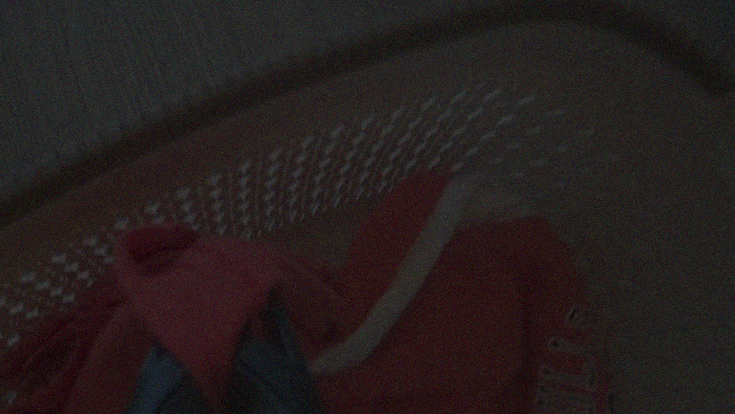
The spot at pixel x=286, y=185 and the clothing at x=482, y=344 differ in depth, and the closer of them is the clothing at x=482, y=344.
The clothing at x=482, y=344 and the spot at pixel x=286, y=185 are 9.6 centimetres apart.
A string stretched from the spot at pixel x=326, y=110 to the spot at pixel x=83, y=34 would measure 20.8 centimetres.
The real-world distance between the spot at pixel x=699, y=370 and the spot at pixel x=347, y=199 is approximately 14.8 centimetres.
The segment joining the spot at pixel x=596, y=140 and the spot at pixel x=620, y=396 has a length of 11.8 centimetres.
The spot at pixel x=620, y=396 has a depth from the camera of 27.1 centimetres.
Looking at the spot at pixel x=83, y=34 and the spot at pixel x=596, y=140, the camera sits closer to the spot at pixel x=596, y=140.
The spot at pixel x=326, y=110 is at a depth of 20.6 centimetres.
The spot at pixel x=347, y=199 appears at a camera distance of 26.9 centimetres.
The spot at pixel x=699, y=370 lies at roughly 23.9 centimetres from the camera.
